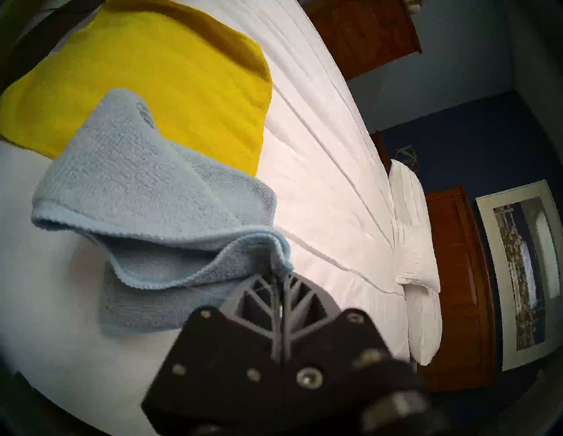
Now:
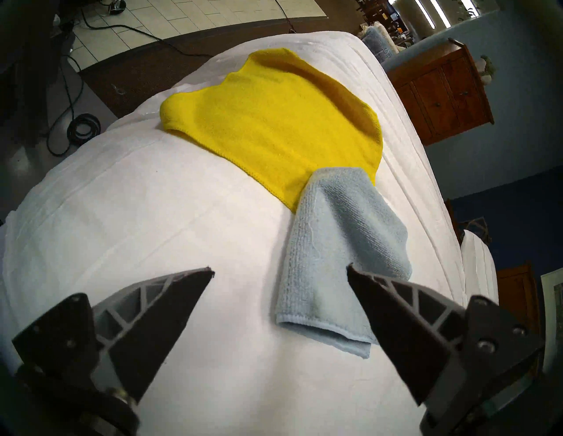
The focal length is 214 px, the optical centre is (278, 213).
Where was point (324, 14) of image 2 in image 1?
out of view
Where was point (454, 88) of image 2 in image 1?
[379, 16]
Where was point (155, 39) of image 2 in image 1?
[53, 10]
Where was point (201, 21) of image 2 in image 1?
out of view
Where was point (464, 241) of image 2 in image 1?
[392, 170]
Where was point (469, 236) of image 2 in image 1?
[396, 165]
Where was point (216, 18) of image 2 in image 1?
out of view
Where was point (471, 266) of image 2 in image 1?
[399, 193]
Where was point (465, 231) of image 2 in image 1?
[392, 161]
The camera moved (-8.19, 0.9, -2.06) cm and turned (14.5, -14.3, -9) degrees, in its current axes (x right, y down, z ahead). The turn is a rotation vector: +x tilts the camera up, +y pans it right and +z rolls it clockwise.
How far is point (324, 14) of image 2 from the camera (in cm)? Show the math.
Same point in image 1: out of view, so can't triangulate
Estimated depth ~ 349.1 cm
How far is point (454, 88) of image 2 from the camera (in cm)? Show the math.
Same point in image 1: (379, 16)
Lens distortion: too large to triangulate
Estimated depth ~ 124.9 cm
